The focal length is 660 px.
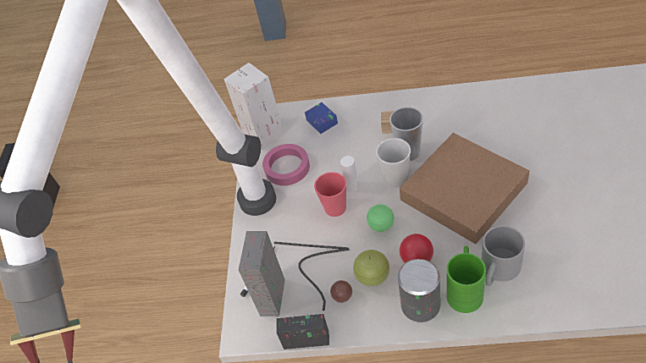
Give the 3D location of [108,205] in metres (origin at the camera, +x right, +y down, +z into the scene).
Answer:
(-0.806, 0.089, 2.489)

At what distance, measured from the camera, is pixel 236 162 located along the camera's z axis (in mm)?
1303

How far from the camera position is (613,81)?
1525mm

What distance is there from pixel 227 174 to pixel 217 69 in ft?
2.038

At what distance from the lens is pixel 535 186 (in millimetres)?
1370

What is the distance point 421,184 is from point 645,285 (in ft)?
1.514

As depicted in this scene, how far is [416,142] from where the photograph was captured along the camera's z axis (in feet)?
4.646

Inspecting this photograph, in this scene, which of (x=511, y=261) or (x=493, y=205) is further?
(x=493, y=205)

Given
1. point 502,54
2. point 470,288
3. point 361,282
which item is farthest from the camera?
point 502,54

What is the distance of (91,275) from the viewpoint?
229.4 cm

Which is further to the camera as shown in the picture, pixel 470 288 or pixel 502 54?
pixel 502 54

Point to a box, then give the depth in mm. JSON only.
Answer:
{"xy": [255, 104], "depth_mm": 1453}

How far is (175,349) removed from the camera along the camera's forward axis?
2.064 m

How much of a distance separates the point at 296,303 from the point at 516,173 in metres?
0.518

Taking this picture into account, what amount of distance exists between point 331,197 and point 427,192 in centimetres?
19.9

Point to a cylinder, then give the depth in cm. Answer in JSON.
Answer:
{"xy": [350, 173], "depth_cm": 138.6}

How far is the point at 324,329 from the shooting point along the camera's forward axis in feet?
3.827

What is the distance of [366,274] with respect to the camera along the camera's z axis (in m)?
1.235

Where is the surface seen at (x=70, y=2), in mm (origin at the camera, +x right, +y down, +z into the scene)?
(-320, -228, 844)

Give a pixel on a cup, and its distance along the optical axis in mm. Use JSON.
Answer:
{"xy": [331, 188], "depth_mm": 1399}
